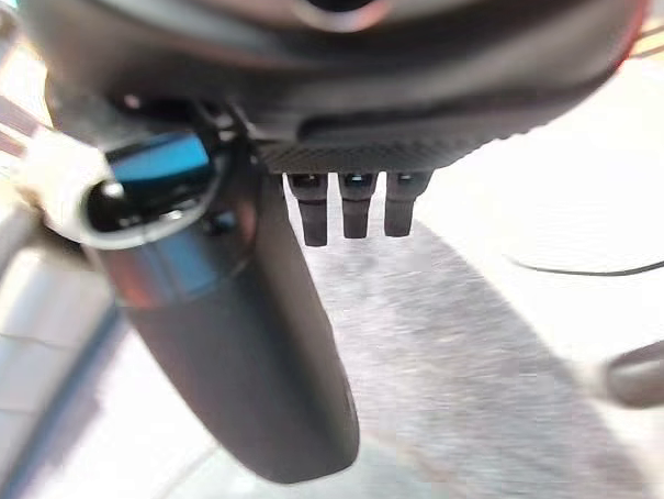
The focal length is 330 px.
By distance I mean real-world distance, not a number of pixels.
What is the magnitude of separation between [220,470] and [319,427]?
9.27 inches

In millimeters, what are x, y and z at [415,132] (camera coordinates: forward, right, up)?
(58, 14, 20)

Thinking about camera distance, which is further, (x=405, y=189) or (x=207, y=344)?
(x=405, y=189)

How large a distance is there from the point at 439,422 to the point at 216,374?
45.8 centimetres

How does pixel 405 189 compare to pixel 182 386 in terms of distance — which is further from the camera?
pixel 405 189

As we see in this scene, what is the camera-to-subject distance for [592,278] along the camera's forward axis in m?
0.408

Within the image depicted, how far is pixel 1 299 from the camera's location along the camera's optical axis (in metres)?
0.781

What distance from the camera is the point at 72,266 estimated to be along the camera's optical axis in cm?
86.8

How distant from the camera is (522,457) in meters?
0.375

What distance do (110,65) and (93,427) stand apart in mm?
1093

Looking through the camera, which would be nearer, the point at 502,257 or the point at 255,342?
the point at 255,342

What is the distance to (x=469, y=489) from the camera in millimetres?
391

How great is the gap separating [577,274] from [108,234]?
503 mm

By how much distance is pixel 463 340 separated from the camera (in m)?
0.460

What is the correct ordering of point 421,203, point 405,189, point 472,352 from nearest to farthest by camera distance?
point 405,189
point 472,352
point 421,203

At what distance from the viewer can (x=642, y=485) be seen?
31.7cm

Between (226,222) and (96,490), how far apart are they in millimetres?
1043

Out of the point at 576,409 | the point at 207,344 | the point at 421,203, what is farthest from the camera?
the point at 421,203

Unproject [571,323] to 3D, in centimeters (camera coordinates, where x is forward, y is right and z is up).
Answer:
(40.3, 29.1, -9.0)

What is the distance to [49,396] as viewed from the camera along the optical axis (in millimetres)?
924

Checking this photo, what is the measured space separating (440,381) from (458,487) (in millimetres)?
124

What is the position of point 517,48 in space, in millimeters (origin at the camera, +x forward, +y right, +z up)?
(47, 25, 27)

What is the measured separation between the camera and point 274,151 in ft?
0.206
